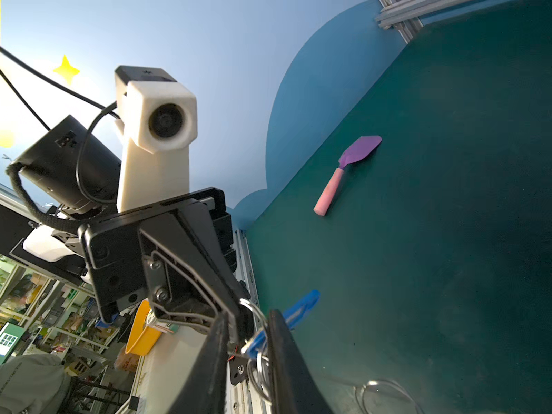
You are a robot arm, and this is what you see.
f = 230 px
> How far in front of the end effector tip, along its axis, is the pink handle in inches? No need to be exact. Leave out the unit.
15
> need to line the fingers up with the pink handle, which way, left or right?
right
